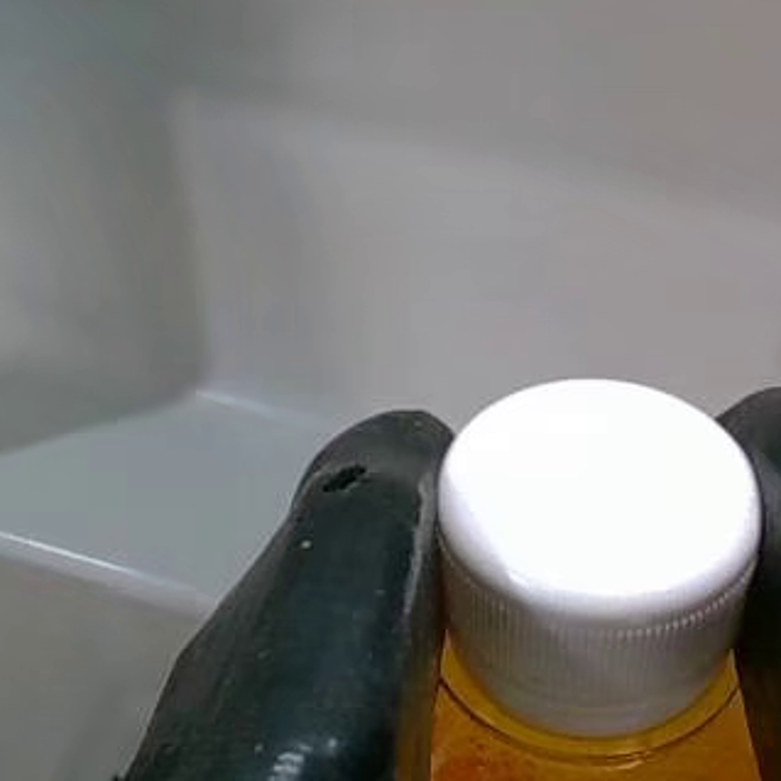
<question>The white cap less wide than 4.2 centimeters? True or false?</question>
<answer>True.</answer>
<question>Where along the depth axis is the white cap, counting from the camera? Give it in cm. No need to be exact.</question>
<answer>8</answer>
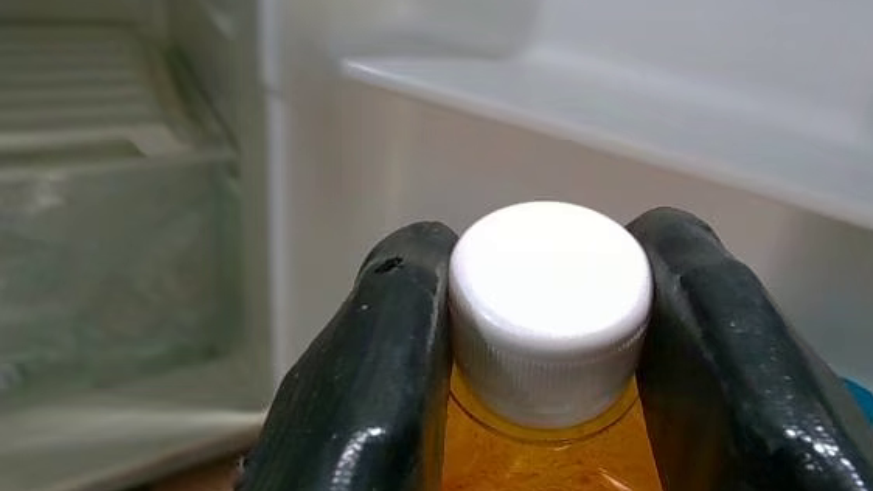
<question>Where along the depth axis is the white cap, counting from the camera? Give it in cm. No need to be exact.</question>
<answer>8</answer>
